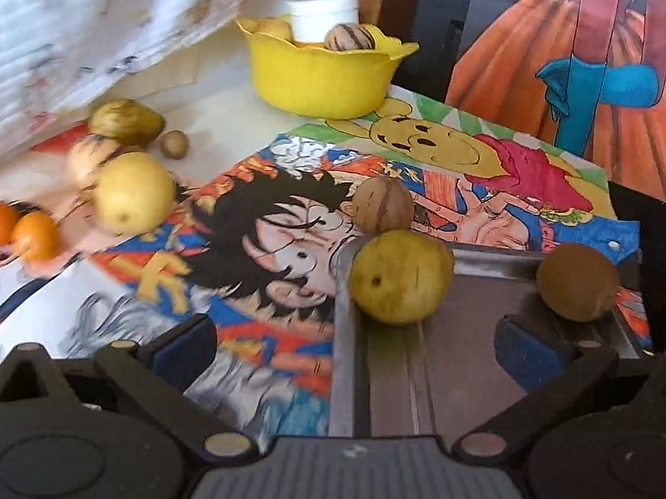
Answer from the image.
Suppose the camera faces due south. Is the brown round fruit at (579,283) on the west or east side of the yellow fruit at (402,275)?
West.
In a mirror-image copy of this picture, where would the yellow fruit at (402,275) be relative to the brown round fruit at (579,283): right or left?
Right.
